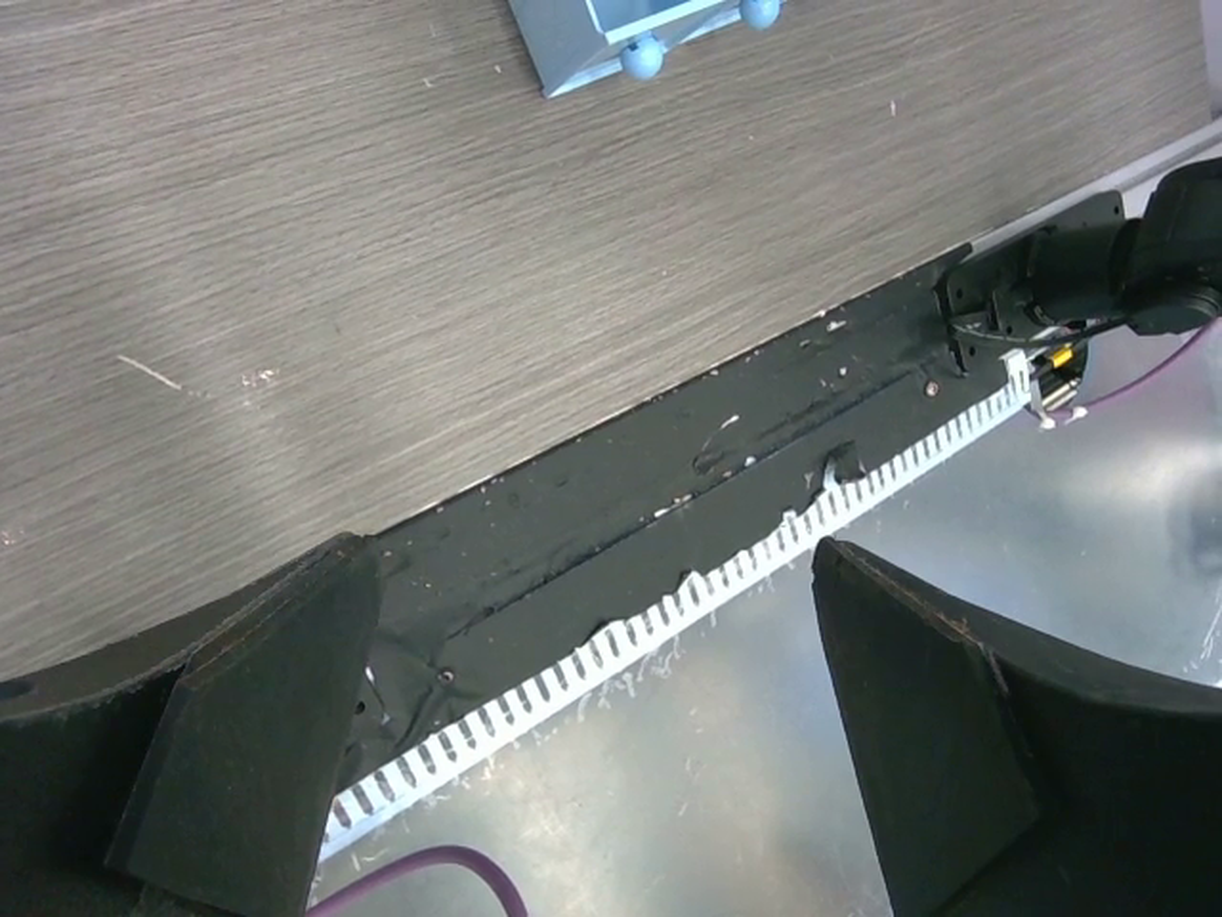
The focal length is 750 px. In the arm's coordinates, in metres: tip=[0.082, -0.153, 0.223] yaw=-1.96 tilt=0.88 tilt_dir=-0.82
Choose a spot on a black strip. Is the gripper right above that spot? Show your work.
Black strip: pixel (506, 574)
Spot straight below the gripper: (387, 458)
Gap right in the picture: about 0.056 m
Gap up in the picture: about -0.060 m
Picture right, in the arm's axes = (cos(yaw), sin(yaw)) = (cos(-1.96), sin(-1.96)) = (-0.379, -0.925)
Picture up, in the arm's axes = (-sin(yaw), cos(yaw)) = (0.925, -0.379)
Move = gap right * picture right + gap up * picture up = 0.056 * (-0.379, -0.925) + (-0.060) * (0.925, -0.379) = (-0.077, -0.029) m
Target = tip + move = (0.082, -0.153) + (-0.077, -0.029) = (0.005, -0.182) m
Distance to move = sqrt((-0.077)^2 + (-0.029)^2) = 0.082 m
Lined up (within 0.02 m)? 0.082 >= 0.02, so no
